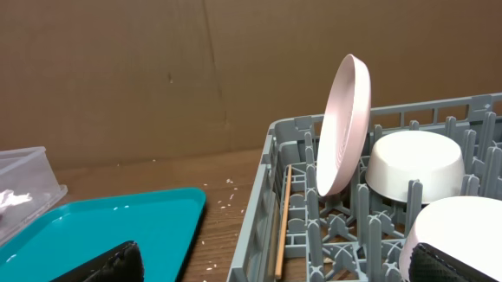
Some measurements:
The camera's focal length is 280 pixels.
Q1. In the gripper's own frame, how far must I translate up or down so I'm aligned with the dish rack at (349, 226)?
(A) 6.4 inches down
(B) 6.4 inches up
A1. A

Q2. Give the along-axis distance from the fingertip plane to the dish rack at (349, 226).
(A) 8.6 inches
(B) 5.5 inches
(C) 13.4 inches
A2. A

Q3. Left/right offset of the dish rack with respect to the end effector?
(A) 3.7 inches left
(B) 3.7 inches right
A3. B

